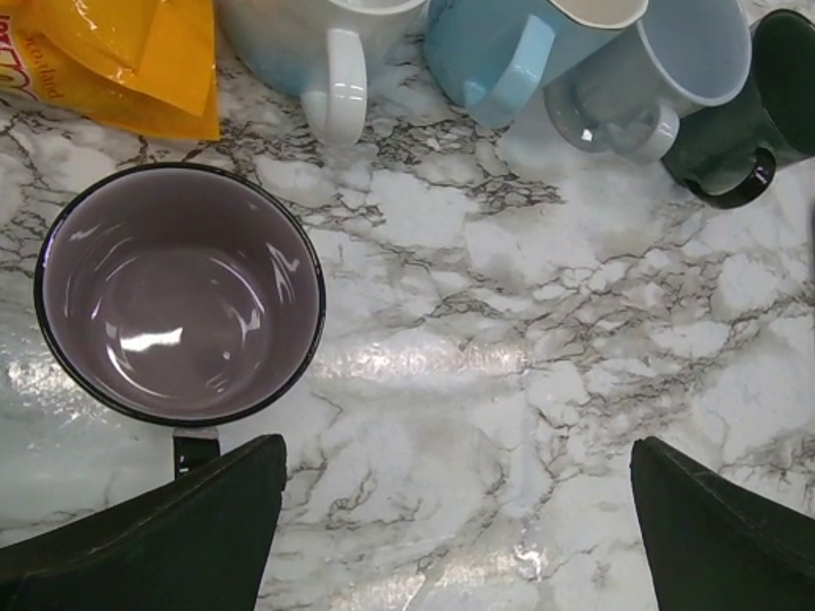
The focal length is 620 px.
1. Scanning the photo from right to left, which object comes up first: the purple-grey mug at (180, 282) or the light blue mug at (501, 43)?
the light blue mug
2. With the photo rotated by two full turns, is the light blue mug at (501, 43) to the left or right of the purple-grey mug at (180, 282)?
right
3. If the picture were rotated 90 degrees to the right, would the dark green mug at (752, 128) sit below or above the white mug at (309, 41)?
below
